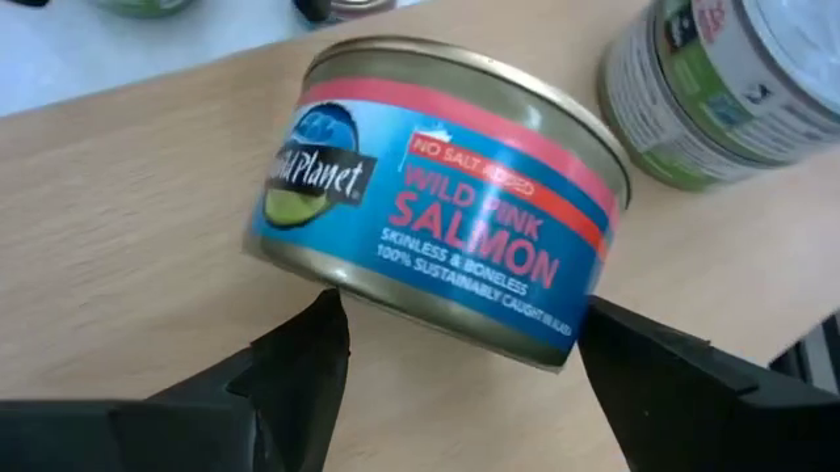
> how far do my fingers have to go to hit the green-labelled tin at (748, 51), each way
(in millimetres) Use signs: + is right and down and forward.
[+81, -64, +35]
